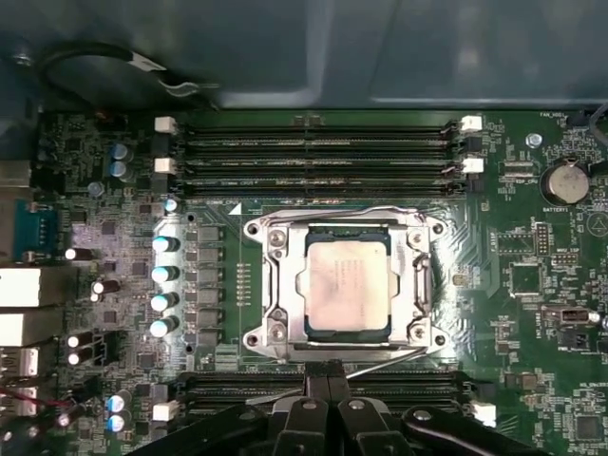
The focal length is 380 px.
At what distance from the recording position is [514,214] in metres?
0.19

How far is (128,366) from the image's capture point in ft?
0.62

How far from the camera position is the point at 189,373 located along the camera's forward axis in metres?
0.19

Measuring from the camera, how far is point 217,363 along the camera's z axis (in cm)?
18.8

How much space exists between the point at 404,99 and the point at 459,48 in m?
0.05

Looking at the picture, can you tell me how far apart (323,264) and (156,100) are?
0.383 ft

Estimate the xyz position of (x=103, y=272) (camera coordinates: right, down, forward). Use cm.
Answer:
(-10.1, 2.0, 19.1)

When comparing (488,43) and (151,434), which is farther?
(151,434)

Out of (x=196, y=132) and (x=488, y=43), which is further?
(x=196, y=132)

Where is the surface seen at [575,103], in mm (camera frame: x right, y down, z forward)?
(139, -66, 190)

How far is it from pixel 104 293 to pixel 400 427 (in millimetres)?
147

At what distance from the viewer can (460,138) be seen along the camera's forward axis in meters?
0.18

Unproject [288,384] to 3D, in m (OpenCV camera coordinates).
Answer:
(-0.007, 0.074, 0.183)

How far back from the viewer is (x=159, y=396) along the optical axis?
0.17 m

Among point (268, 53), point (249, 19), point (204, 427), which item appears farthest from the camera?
point (268, 53)

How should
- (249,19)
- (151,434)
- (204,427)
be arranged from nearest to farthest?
1. (204,427)
2. (249,19)
3. (151,434)

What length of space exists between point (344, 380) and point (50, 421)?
0.15 metres

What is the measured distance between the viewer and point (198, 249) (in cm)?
19.0

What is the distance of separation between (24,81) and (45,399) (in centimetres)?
14.3

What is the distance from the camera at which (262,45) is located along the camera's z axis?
0.477 ft

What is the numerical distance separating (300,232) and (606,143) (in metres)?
0.15

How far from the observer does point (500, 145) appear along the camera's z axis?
0.20 metres

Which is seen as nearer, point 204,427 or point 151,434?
point 204,427
